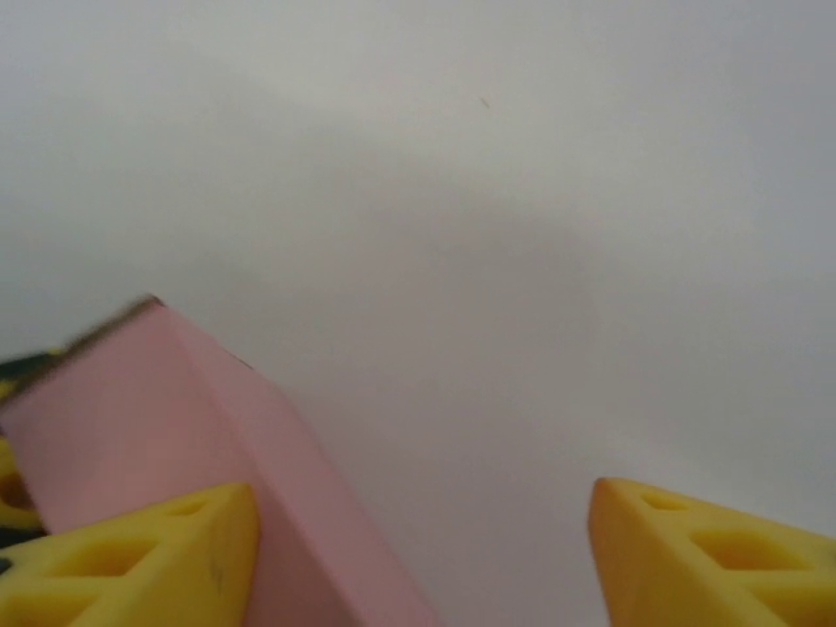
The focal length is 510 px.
[request] Is the pink paper box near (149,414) less than 14 centimetres away from the gripper tips or not?
[reply] Yep
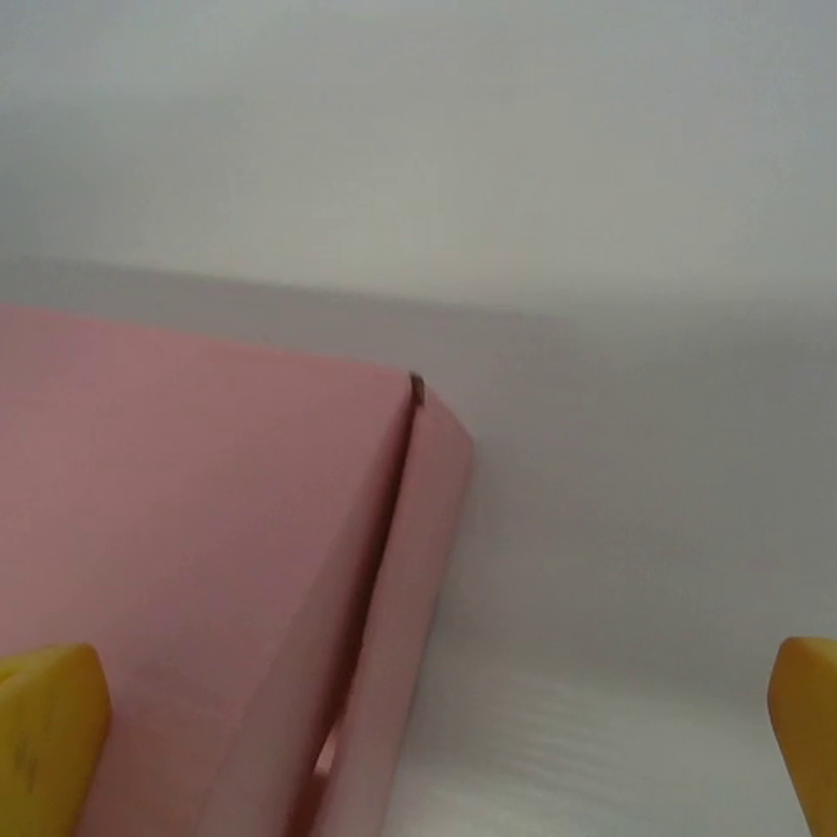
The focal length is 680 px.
[request] Is the pink paper box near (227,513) less than 5.8 centimetres away from the gripper tips or not?
[reply] Yep
